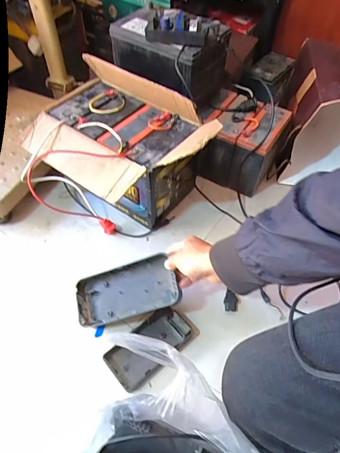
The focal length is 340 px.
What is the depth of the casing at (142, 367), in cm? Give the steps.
Endpoints: (114, 376), (184, 318)
Actual span ~ 17.8 cm
Span in pixels = sqrt((184 - 114)**2 + (376 - 318)**2) = 91 px
Depth = focal length * actual span / span in pixels = 340 * 17.8 / 91 = 66.5 cm
